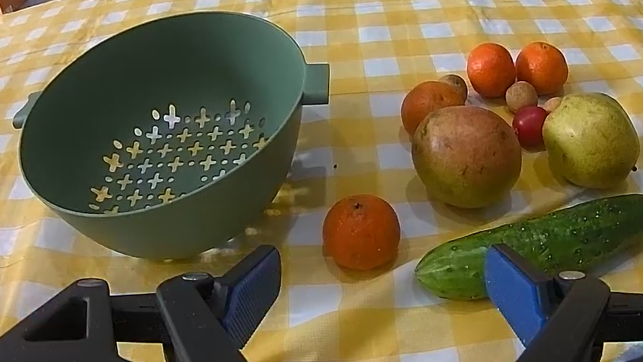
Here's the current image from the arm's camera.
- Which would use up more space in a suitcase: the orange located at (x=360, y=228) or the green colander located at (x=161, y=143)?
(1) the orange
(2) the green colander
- 2
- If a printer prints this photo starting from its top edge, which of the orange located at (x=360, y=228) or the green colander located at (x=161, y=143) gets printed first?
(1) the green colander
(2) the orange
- 1
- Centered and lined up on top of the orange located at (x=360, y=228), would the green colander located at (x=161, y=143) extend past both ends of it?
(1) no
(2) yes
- 2
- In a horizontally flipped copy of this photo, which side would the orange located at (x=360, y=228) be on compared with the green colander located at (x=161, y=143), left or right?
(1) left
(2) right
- 1
